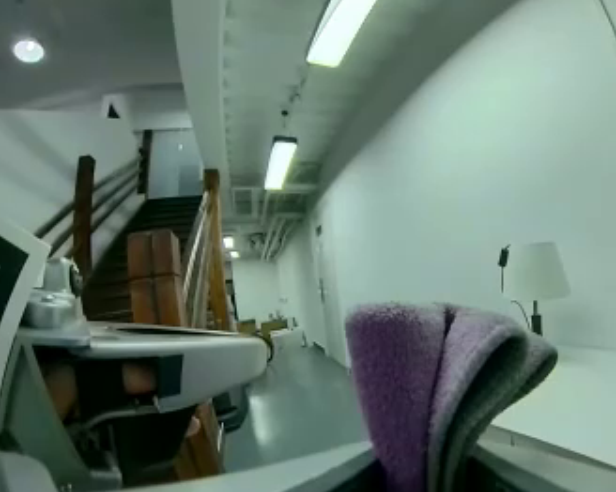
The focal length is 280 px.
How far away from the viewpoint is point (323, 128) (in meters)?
3.001

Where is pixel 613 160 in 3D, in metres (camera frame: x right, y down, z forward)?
(0.853, -0.318, 0.521)

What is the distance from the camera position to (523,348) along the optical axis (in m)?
0.067

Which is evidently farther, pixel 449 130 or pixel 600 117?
pixel 449 130

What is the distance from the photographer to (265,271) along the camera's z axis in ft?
18.094

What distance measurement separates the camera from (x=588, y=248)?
0.598 meters

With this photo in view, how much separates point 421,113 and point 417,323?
1.813 metres

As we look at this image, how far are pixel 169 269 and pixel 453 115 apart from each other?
4.644 feet

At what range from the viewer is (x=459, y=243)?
4.087 ft

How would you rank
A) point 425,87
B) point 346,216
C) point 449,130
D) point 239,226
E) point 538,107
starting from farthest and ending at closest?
point 239,226
point 346,216
point 425,87
point 449,130
point 538,107

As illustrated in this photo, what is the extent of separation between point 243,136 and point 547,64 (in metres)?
2.763

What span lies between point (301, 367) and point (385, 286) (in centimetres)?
224.2

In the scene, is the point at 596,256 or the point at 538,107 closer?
the point at 596,256

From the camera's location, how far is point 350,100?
2521mm

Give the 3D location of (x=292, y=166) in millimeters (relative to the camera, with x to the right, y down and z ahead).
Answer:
(-232, -1035, 3898)

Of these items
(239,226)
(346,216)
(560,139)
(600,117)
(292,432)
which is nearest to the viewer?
(600,117)

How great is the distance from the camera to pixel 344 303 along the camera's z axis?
3059 millimetres

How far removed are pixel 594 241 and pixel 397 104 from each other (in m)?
1.631

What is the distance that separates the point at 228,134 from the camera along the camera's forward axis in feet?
9.774

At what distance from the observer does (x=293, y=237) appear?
16.900ft

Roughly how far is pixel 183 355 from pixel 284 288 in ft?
17.923

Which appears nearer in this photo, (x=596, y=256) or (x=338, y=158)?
(x=596, y=256)

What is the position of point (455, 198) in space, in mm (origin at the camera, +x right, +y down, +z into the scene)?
(700, -261, 1278)
